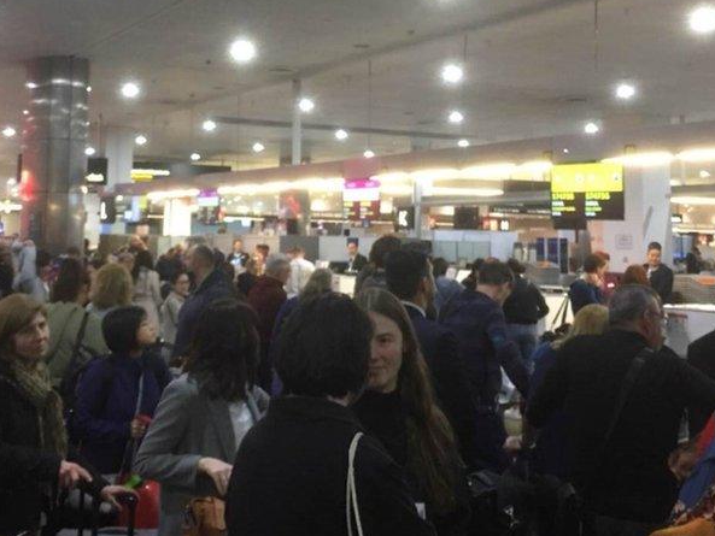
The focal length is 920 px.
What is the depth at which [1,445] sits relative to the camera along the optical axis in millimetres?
2946

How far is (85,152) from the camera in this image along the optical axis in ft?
40.8

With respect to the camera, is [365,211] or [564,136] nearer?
[564,136]

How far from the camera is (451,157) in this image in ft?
37.3

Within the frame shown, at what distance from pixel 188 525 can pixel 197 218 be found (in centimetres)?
2733

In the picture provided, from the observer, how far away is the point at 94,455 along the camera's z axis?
3.90m

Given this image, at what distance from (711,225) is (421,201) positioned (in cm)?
2367

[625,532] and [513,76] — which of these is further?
[513,76]

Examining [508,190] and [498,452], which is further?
[508,190]

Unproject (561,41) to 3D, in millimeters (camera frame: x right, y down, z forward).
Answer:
(2478, -2768, 11335)

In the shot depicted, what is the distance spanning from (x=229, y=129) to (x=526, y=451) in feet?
53.7

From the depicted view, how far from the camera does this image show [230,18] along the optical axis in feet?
32.8

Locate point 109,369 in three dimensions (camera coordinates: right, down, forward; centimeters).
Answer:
(-110, 45, 398)

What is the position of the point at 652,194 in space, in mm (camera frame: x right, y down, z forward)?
(5301, -1327, 16870)

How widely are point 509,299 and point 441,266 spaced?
5.24 feet

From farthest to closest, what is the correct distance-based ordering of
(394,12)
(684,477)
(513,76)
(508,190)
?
(508,190)
(513,76)
(394,12)
(684,477)

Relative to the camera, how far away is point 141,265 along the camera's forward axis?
29.7 ft

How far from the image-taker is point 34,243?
1202 cm

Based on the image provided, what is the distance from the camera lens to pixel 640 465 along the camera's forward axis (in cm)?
359

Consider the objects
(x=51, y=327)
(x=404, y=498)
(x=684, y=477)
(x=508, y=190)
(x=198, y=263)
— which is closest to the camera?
(x=404, y=498)

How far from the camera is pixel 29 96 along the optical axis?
1225 cm

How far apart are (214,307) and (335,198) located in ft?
119

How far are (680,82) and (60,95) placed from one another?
907 cm
